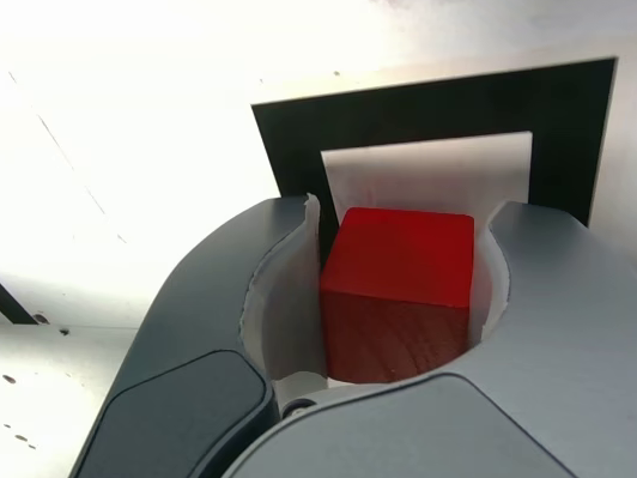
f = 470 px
Seen from the camera, the surface at (x=50, y=416) lies further off than the surface at (x=48, y=123) by about 0.19 m.
Weighing the surface at (x=53, y=322) against the surface at (x=576, y=56) for camera distance, the nearer is the surface at (x=576, y=56).
Along the viewing axis, the surface at (x=176, y=253) lies beyond the surface at (x=576, y=17) by 0.09 m.
Relative to the camera, the surface at (x=211, y=195) sits at a depth of 0.17 m.
Measured point to point, the surface at (x=53, y=322) and the surface at (x=176, y=253) are 0.11 m apart.
The direct distance between the surface at (x=48, y=123) and the surface at (x=576, y=56) works out to 0.17 m.
